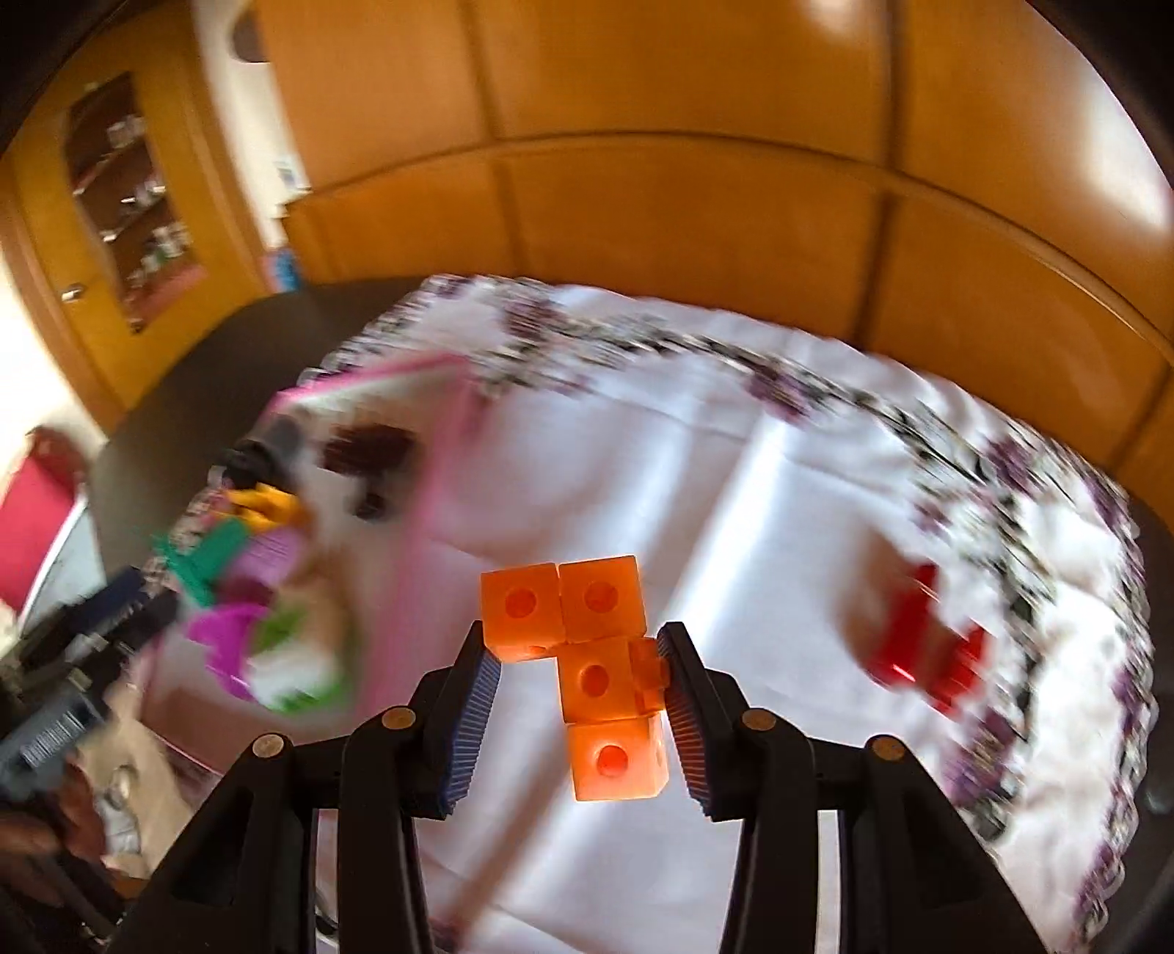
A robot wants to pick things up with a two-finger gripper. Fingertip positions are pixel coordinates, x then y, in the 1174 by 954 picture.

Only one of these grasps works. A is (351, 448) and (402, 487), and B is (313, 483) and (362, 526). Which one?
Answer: A

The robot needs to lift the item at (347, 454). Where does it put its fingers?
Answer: [[341, 509], [408, 426]]

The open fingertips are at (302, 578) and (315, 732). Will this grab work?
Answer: Yes

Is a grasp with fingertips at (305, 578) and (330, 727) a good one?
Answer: Yes

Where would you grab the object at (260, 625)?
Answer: [[309, 733], [316, 573]]

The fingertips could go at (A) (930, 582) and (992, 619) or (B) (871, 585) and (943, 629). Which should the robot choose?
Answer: B

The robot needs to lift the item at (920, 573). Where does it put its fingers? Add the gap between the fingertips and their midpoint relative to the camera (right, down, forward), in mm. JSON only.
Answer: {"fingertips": [[885, 700], [917, 560]], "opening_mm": 88, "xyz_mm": [169, 58, 182]}

